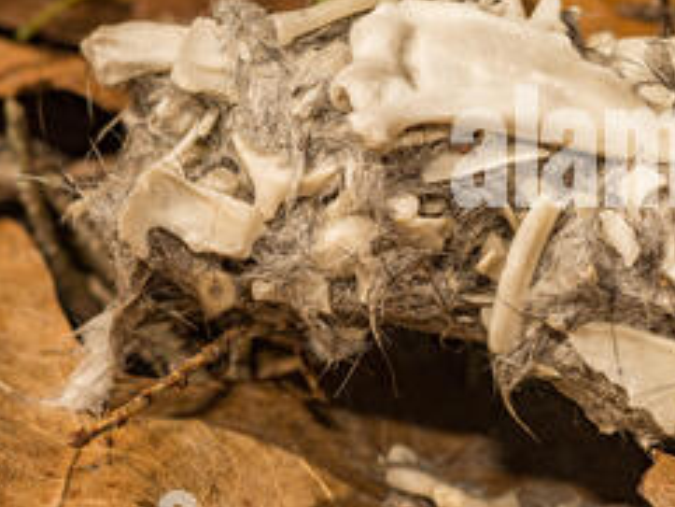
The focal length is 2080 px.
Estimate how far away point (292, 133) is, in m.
0.149
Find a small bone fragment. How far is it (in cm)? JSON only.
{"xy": [519, 275], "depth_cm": 14.7}
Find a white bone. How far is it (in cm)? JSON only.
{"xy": [469, 74], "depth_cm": 14.9}
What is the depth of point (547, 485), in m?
0.164
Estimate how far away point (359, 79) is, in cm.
14.7
